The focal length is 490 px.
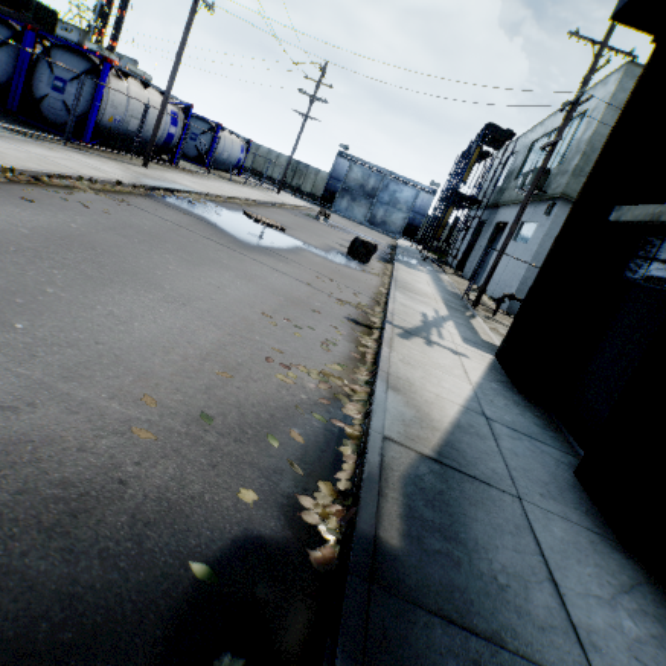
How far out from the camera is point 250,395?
4720mm

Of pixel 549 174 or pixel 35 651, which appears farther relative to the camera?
pixel 549 174

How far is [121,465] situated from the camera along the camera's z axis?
3122 millimetres

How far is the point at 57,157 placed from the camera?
465 inches

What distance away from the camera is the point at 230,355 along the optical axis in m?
5.39

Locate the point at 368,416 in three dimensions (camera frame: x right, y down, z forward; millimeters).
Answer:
(353, 839, 5040)

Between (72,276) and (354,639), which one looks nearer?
(354,639)

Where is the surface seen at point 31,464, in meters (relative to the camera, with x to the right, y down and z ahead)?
(-1.74, 0.75, 2.83)

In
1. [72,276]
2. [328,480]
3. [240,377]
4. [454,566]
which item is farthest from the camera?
[72,276]

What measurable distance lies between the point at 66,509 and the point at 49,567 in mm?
375

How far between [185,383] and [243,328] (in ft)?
6.66

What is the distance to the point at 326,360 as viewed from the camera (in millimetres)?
6540

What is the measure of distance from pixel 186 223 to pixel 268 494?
377 inches

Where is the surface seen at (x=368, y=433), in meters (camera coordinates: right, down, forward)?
(0.32, 0.92, 4.61)

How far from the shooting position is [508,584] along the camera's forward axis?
10.8 feet

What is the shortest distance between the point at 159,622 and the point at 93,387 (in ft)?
6.62

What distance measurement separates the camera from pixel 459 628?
276 cm

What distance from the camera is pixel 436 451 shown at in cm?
476

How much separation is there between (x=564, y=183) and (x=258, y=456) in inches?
727

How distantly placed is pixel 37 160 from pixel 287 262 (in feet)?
19.7

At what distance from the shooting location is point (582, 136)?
60.7 feet

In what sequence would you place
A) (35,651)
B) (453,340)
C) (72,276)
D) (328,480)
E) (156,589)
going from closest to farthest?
(35,651) → (156,589) → (328,480) → (72,276) → (453,340)

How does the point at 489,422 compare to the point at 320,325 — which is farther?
the point at 320,325
